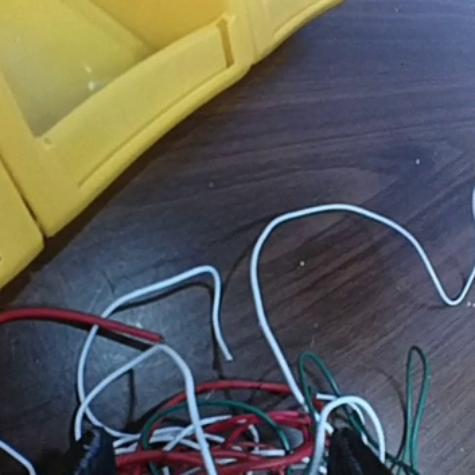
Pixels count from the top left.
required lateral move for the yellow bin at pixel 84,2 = Left
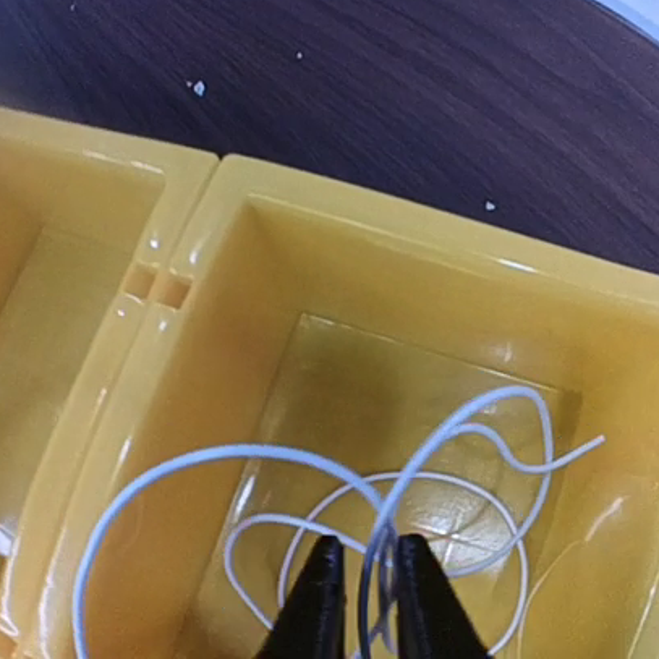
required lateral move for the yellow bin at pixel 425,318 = Right
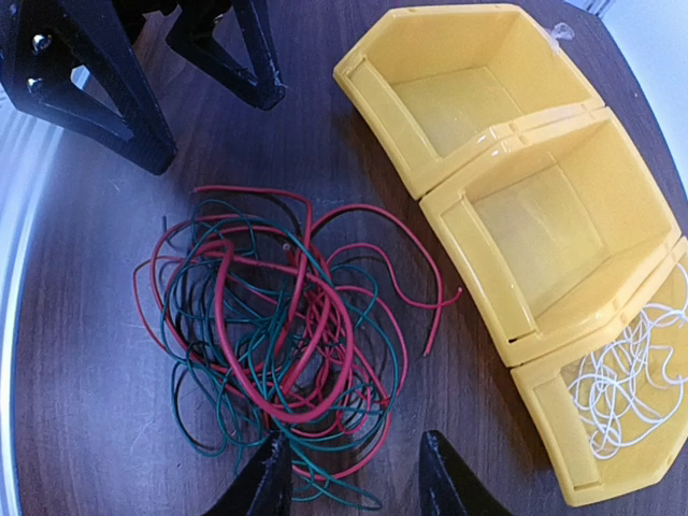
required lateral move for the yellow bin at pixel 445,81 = Right
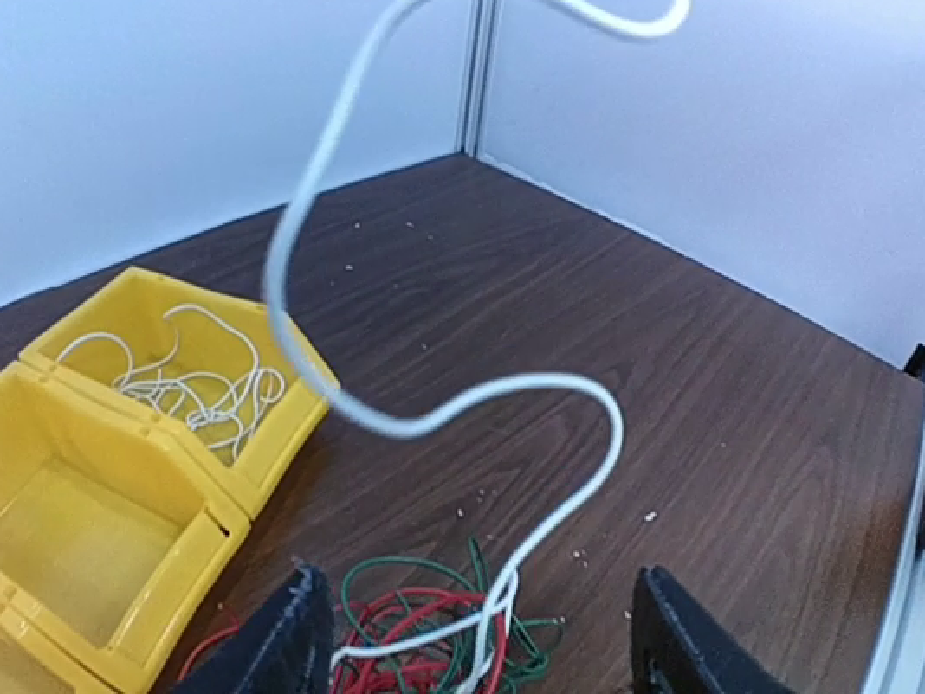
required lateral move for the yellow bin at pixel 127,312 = Left
